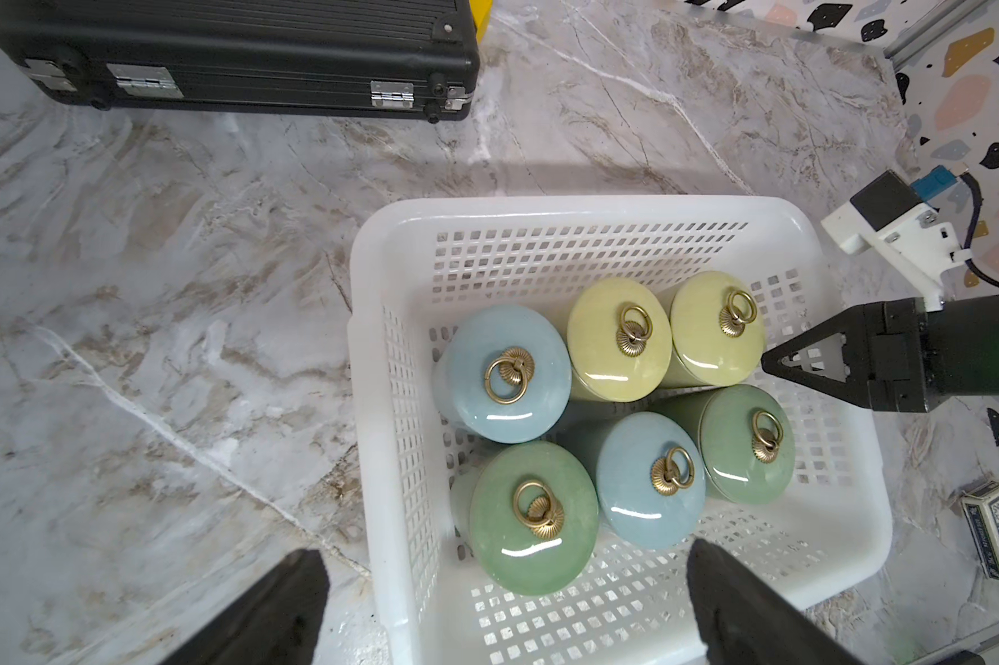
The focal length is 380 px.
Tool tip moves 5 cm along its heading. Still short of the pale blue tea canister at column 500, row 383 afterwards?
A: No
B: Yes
B: Yes
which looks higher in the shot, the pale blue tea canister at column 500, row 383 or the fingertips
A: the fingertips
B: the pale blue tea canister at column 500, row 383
B: the pale blue tea canister at column 500, row 383
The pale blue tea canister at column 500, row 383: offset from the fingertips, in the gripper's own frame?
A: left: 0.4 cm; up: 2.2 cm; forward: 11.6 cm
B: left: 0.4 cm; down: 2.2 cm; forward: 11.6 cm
B: left: 0.4 cm; down: 2.2 cm; forward: 11.6 cm
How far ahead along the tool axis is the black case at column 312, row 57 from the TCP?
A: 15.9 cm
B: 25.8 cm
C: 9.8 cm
B: 25.8 cm
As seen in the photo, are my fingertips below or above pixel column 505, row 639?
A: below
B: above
B: above
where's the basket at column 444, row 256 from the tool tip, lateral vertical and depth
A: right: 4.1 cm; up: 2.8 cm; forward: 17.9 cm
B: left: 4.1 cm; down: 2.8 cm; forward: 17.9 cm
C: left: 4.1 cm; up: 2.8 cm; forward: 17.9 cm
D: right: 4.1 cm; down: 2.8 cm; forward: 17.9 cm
C: left: 4.1 cm; up: 2.8 cm; forward: 17.9 cm
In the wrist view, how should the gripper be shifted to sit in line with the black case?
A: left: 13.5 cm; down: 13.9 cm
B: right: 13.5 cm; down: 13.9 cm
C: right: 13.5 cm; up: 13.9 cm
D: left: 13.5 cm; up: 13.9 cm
D: left: 13.5 cm; up: 13.9 cm
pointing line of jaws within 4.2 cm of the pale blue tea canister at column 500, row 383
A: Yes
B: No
A: Yes
